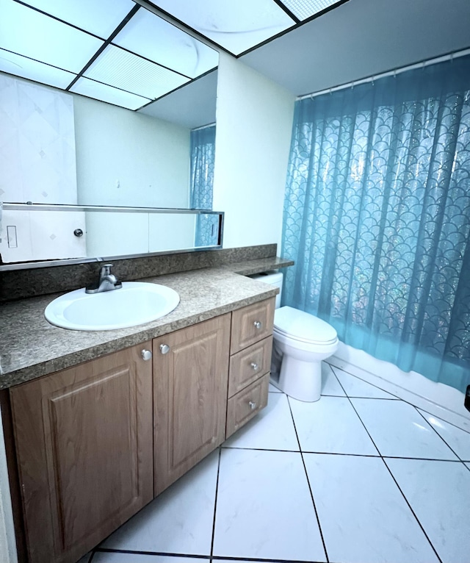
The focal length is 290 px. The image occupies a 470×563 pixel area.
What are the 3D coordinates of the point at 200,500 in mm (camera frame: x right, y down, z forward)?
(-145, 910, 1197)

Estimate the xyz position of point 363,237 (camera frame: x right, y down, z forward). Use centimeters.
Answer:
(84, -29, 187)

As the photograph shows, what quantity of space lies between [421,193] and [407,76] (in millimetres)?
656

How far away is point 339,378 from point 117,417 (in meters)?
1.68

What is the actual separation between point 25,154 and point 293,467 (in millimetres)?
1716

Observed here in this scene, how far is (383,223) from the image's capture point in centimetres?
177

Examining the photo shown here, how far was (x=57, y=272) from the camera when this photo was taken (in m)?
1.17

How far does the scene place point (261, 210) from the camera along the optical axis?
6.92ft

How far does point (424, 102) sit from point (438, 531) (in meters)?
2.01

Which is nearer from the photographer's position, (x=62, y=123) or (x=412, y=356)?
(x=62, y=123)

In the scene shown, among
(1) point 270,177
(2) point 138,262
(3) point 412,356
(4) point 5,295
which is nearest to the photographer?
(4) point 5,295

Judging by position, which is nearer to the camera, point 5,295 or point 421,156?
point 5,295

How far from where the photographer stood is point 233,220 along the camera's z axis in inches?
76.2

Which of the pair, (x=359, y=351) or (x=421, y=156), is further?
(x=359, y=351)

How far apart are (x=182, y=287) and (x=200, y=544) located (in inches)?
38.9

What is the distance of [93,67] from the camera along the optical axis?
1177 mm

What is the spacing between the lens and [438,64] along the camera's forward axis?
151 cm

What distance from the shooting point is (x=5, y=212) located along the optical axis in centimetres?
103

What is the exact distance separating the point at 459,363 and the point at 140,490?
1715mm

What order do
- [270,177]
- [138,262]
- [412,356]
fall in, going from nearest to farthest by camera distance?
[138,262]
[412,356]
[270,177]

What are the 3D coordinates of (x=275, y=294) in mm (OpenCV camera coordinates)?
(195, 63, 1404)

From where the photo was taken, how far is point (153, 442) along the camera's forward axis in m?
1.02

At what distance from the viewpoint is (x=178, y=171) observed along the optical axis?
1.51 metres
